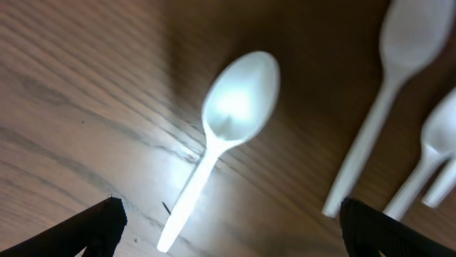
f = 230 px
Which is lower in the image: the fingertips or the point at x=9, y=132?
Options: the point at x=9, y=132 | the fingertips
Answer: the fingertips
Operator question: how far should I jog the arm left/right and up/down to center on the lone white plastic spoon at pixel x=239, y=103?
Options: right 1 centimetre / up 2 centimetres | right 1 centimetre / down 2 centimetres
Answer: right 1 centimetre / up 2 centimetres
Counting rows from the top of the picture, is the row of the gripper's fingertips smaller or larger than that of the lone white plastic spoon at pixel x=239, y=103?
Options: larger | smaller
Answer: larger
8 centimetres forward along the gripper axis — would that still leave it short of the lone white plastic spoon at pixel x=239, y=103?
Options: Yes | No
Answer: No
